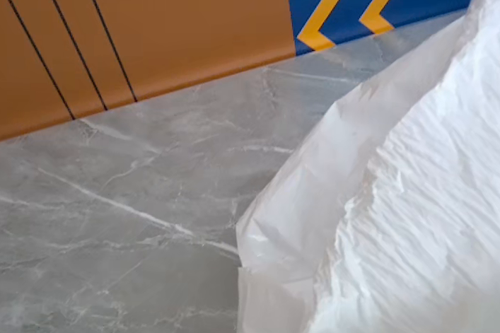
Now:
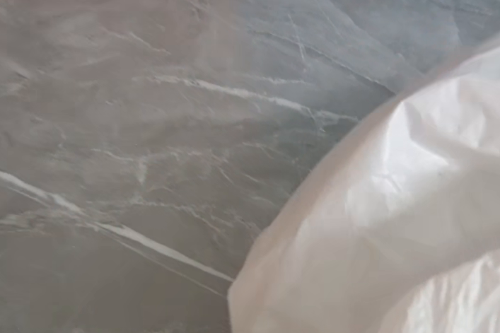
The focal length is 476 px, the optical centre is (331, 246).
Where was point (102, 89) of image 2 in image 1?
[207, 157]
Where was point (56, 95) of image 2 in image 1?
[177, 163]
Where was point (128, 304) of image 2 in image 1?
[224, 290]
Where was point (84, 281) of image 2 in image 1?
[195, 277]
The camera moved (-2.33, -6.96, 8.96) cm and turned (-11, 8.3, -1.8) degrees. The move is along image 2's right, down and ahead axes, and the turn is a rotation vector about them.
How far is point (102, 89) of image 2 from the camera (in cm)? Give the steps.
Match in image 1: (207, 157)
Lens distortion: small, but non-square pixels can throw off triangulation
Depth by eye ≈ 33.0 cm
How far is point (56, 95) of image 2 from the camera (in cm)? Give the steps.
Match in image 1: (177, 163)
Lens distortion: small, but non-square pixels can throw off triangulation
Depth by eye ≈ 32.5 cm
